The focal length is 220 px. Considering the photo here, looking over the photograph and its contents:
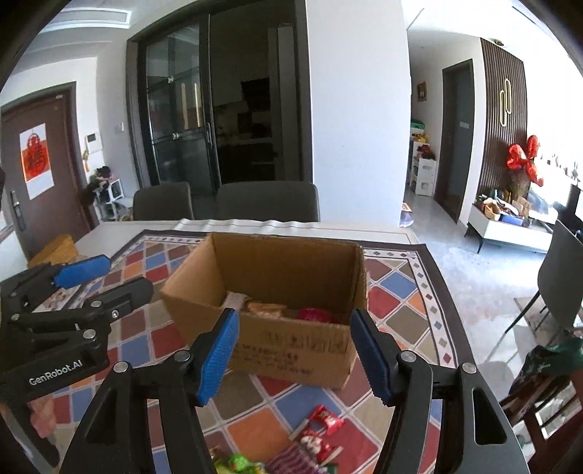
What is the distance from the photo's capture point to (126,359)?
0.287 m

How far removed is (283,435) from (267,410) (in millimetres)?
42

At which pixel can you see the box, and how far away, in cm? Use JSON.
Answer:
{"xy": [292, 342], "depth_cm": 20.4}

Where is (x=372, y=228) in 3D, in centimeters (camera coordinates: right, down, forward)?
(23.8, -7.1, 65.8)

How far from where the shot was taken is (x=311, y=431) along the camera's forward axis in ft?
0.662

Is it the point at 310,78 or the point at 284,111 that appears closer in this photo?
the point at 310,78

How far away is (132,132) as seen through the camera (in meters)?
1.347

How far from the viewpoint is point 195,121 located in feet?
4.524

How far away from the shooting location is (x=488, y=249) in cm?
175.5

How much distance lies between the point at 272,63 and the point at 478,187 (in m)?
2.268

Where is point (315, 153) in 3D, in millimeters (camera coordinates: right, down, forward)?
(124, -589, 1265)

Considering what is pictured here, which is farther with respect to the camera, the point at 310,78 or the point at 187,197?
the point at 310,78

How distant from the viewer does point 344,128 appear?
3.779 feet

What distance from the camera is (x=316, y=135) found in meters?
1.202

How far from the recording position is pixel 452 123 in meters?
2.213

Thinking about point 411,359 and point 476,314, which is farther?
point 476,314

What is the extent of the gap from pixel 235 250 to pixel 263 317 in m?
0.175

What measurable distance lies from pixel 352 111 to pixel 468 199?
1.853m
